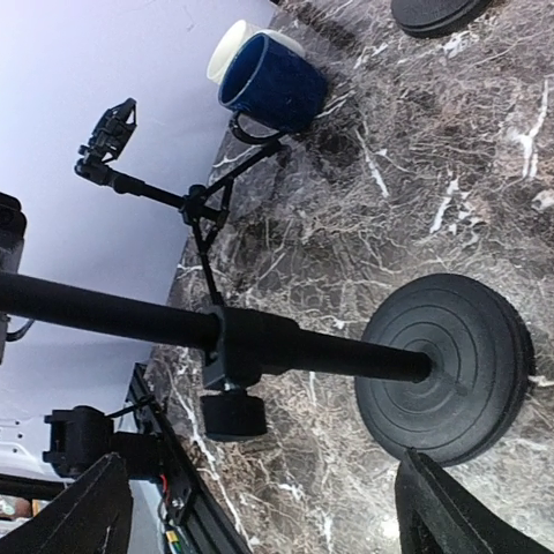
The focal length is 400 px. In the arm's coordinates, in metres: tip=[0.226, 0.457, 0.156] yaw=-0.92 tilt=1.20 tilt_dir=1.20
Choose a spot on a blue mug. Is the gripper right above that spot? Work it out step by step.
Blue mug: pixel (269, 85)
Where the gripper would land: (483, 453)
Error right in the image ≈ -0.091 m
Error up in the image ≈ 0.324 m
Image right, in the arm's axes = (cos(yaw), sin(yaw)) = (cos(-0.92), sin(-0.92)) = (0.606, -0.796)
Image up, in the arm's axes = (-sin(yaw), cos(yaw)) = (0.796, 0.606)
Move = error right × image right + error up × image up = -0.091 × (0.606, -0.796) + 0.324 × (0.796, 0.606) = (0.203, 0.269) m
New position = tip + move = (0.226, 0.457) + (0.203, 0.269) = (0.429, 0.726) m
Length of the move = √(0.203² + 0.269²) = 0.337 m
Lined up (within 0.02 m)? 0.337 ≥ 0.02, so no
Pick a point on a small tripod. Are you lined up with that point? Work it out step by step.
Small tripod: pixel (113, 132)
Where the gripper would land: (483, 453)
Error right in the image ≈ -0.246 m
Error up in the image ≈ 0.338 m
Image right, in the arm's axes = (cos(yaw), sin(yaw)) = (cos(-0.92), sin(-0.92)) = (0.606, -0.796)
Image up, in the arm's axes = (-sin(yaw), cos(yaw)) = (0.796, 0.606)
Move = error right × image right + error up × image up = -0.246 × (0.606, -0.796) + 0.338 × (0.796, 0.606) = (0.120, 0.401) m
New position = tip + move = (0.226, 0.457) + (0.120, 0.401) = (0.346, 0.858) m
Length of the move = √(0.120² + 0.401²) = 0.419 m
Lined up (within 0.02 m)? 0.419 ≥ 0.02, so no
